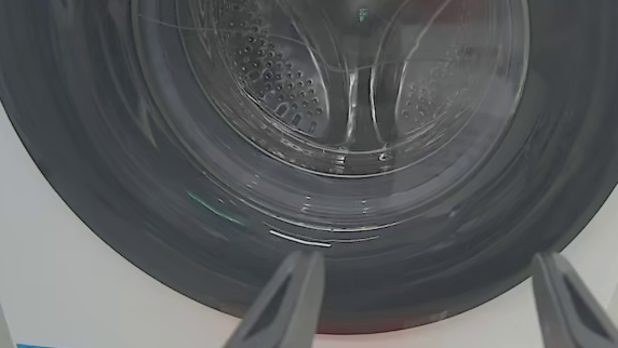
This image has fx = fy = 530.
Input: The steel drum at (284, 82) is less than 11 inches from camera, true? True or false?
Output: False.
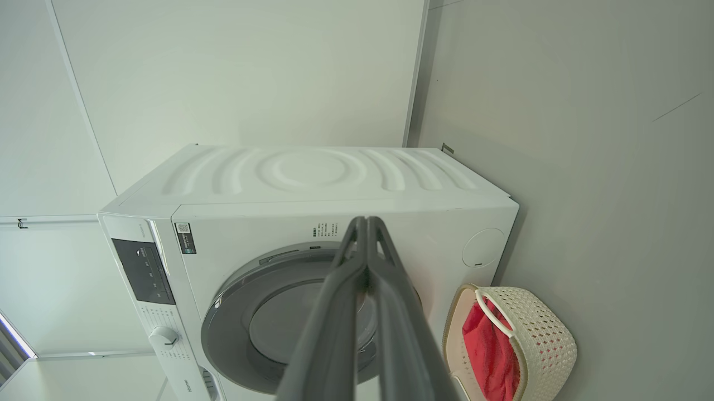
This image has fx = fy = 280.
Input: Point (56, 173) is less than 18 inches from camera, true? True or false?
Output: False.
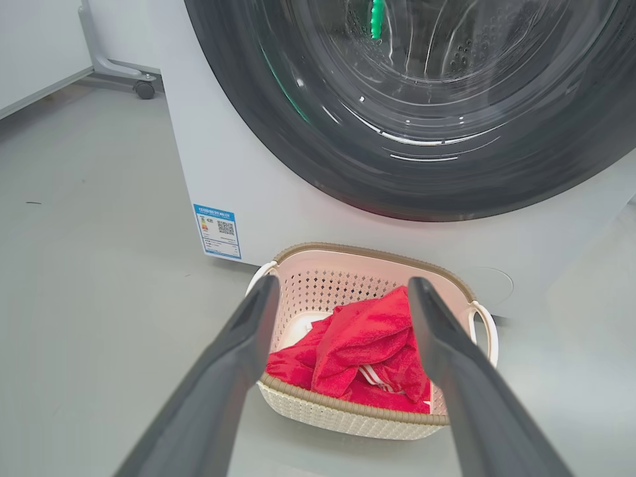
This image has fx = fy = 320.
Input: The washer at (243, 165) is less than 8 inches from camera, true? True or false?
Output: False.
